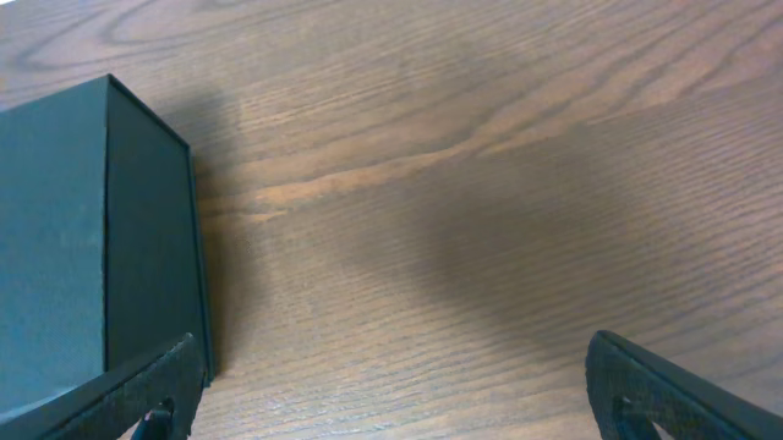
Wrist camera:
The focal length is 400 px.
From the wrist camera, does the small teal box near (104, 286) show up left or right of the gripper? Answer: left
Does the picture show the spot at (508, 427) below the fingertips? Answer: yes
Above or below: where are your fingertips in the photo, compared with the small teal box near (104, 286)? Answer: below
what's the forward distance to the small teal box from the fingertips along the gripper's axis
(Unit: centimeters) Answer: 8.1
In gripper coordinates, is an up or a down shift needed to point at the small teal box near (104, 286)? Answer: down
